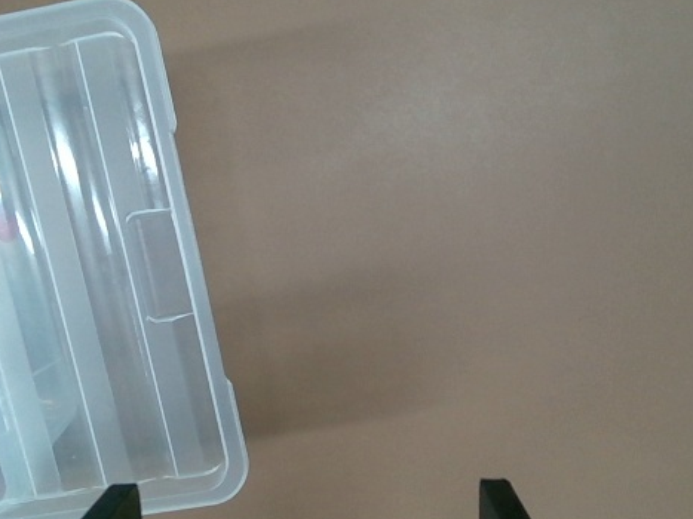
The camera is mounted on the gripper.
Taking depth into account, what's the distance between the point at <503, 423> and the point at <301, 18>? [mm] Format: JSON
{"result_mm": 475}

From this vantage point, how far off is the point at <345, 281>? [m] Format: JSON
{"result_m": 0.610}

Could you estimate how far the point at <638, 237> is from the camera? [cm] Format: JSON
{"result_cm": 59.4}

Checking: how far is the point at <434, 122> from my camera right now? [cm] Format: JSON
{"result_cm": 58.8}

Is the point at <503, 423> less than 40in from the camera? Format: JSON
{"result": true}

